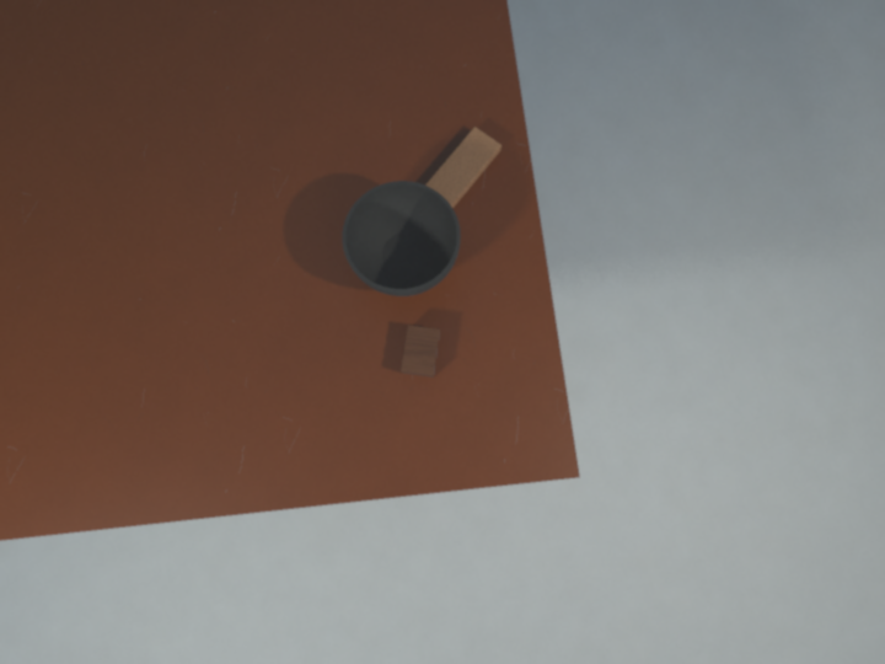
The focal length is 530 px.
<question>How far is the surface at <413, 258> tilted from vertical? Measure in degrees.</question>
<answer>90</answer>
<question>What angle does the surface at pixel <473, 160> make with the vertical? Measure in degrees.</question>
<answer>90</answer>
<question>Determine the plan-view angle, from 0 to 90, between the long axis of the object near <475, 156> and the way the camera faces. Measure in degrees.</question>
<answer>39</answer>
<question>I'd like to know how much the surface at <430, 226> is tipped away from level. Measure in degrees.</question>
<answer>45</answer>
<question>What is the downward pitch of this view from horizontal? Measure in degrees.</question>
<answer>78</answer>
